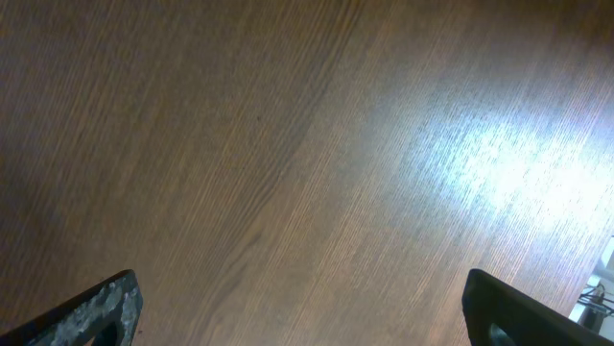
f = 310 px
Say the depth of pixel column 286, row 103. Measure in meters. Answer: 0.299 meters.
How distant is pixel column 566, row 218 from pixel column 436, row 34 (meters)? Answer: 0.256 meters.
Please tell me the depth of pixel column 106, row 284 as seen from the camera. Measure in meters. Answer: 0.078 meters.
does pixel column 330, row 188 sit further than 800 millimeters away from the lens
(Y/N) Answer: N.
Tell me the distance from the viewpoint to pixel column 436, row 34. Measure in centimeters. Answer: 30.9 centimeters.
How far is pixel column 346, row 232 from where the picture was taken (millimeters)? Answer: 320 millimeters.
